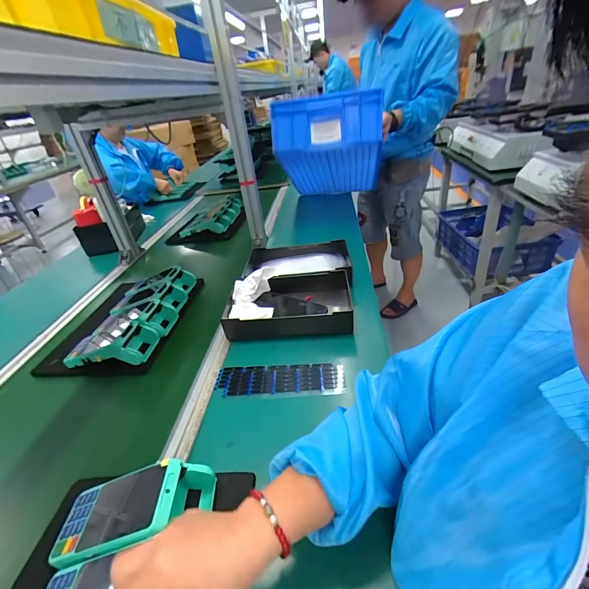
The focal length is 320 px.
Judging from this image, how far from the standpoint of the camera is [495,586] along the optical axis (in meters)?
0.18

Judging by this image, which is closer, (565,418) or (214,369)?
(565,418)

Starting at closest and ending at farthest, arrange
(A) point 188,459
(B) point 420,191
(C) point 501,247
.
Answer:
(A) point 188,459 → (B) point 420,191 → (C) point 501,247

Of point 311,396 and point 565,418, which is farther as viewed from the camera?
point 311,396

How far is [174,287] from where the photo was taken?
775mm

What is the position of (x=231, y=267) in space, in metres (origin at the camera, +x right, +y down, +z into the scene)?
(-0.204, -0.087, 1.047)

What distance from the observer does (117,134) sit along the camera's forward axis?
177.3 centimetres

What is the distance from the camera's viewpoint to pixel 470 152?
180.9cm

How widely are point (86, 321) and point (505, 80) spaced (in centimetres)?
267.1

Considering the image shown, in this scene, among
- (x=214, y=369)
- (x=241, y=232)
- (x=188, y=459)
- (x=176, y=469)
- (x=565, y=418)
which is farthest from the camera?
(x=241, y=232)

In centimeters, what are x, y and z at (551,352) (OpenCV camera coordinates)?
(14.9, 3.4, 18.6)

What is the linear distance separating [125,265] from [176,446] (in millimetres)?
803

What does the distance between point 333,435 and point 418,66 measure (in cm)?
139.6

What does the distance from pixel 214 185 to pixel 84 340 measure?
4.628 ft

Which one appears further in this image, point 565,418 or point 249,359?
point 249,359

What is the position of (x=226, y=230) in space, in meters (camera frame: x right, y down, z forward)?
(-0.246, -0.231, 1.156)

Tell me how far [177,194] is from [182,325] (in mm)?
1304

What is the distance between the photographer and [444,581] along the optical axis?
0.691ft

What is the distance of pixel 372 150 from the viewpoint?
1025mm

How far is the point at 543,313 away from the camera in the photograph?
19.5 cm

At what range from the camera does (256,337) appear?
2.056 ft

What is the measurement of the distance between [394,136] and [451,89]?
0.961 feet

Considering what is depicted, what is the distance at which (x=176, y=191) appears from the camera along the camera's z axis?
1812 millimetres
